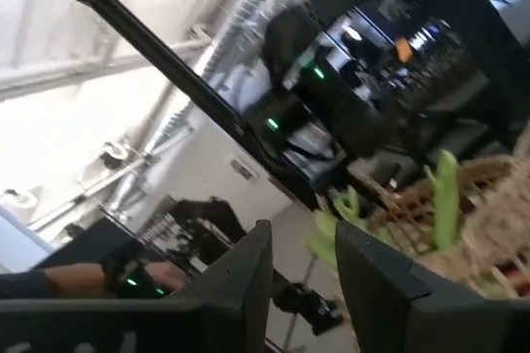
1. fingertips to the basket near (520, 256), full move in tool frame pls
0.208 m right, then 0.109 m down, then 0.145 m forward
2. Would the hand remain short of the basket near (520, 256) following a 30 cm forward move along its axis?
nope
